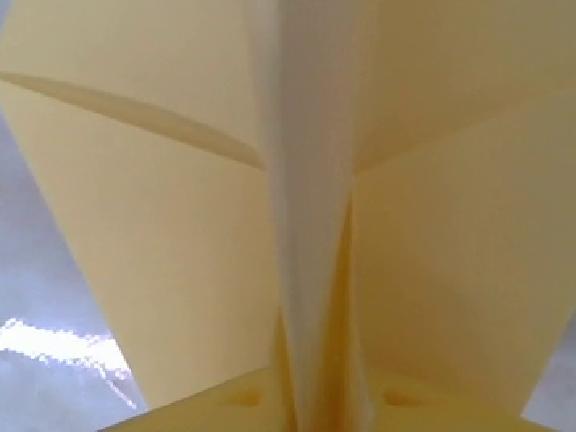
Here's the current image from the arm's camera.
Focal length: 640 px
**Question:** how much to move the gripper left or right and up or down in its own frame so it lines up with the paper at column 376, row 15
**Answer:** right by 0.009 m, then up by 0.046 m

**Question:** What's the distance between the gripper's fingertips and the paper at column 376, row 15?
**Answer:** 0.063 m

